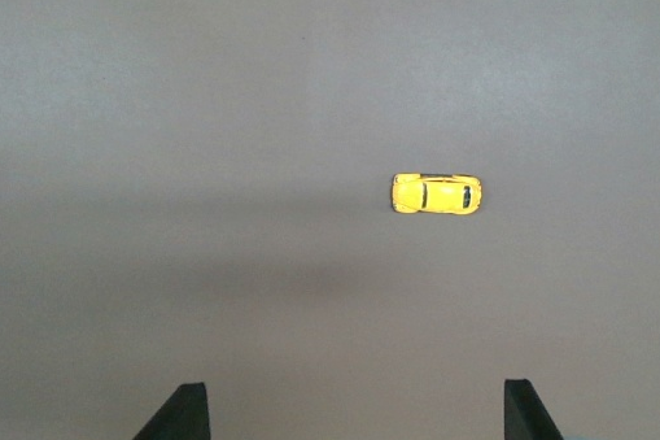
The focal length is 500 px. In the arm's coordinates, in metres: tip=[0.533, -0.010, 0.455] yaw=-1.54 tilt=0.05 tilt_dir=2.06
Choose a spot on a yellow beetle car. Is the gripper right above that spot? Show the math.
Yellow beetle car: at (416, 192)
Spot straight below the gripper: (394, 202)
Error right in the image ≈ 0.026 m
Error up in the image ≈ 0.013 m
Image right, in the arm's axes = (cos(yaw), sin(yaw)) = (cos(-1.54), sin(-1.54)) = (0.031, -1.000)
Image up, in the arm's axes = (-sin(yaw), cos(yaw)) = (1.000, 0.031)
Move = error right × image right + error up × image up = 0.026 × (0.031, -1.000) + 0.013 × (1.000, 0.031) = (0.014, -0.026) m
New position = tip + move = (0.533, -0.010) + (0.014, -0.026) = (0.547, -0.036) m
Distance to move = √(0.014² + (-0.026)²) = 0.030 m
Lined up (within 0.02 m)? 0.030 ≥ 0.02, so no
